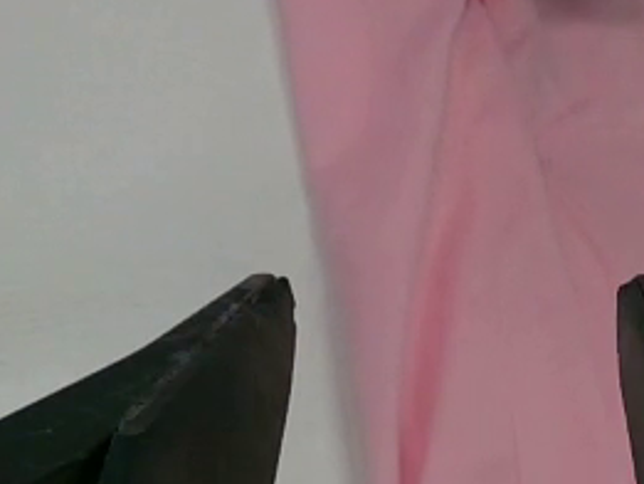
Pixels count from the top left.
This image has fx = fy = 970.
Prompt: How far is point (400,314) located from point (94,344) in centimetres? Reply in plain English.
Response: I get 11.4 centimetres.

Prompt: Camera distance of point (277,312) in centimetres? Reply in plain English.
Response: Approximately 14.2 centimetres.

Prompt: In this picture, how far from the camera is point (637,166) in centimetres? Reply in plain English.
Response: Point (637,166) sits about 42.6 centimetres away.

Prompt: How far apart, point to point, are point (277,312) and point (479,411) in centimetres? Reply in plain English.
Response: About 25.1 centimetres.

